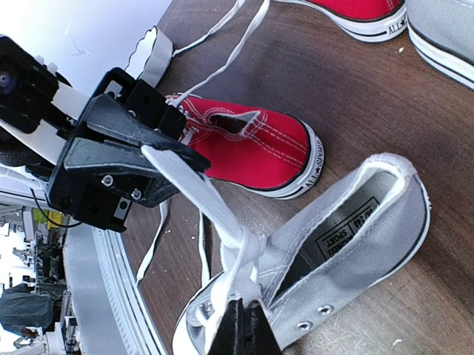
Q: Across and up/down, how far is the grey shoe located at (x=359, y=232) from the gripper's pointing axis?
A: 1.9 inches right and 1.0 inches up
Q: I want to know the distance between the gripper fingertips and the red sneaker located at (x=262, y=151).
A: 3.5 inches
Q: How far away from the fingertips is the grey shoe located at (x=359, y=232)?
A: 2.3 inches
